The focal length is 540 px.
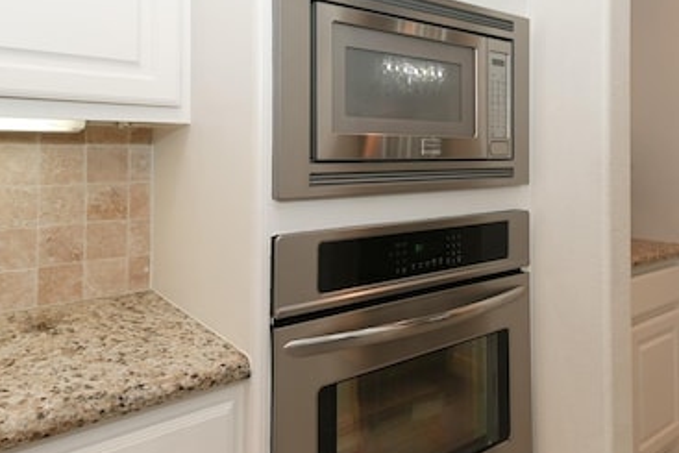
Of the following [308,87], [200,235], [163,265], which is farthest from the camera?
[163,265]

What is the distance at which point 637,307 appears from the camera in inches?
72.8

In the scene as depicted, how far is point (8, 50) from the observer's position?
1003mm

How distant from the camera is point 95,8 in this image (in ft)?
3.51

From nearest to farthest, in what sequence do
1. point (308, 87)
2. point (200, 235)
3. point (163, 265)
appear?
1. point (308, 87)
2. point (200, 235)
3. point (163, 265)

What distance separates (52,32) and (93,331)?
61 cm

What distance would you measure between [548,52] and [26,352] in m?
1.33

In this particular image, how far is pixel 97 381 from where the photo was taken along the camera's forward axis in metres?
0.95

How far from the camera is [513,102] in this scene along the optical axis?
131 centimetres

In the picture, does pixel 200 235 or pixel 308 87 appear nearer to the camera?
pixel 308 87

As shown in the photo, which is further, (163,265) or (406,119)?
(163,265)

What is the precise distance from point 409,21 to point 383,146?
276 millimetres

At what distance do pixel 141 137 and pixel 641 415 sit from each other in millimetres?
1886

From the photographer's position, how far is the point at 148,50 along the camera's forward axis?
1139mm

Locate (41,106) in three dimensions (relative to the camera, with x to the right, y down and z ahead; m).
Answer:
(-0.55, -0.23, 1.05)

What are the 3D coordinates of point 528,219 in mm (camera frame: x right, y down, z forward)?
(499, -22, 1390)

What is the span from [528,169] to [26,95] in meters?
1.12

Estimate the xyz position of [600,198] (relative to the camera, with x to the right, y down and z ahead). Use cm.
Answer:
(62, -7, 123)

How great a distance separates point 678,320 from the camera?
2.07 metres

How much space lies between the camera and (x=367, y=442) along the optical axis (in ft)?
3.82

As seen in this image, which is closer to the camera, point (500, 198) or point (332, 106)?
point (332, 106)

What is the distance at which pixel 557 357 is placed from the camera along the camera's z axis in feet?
4.53

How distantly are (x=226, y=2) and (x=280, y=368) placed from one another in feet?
2.32
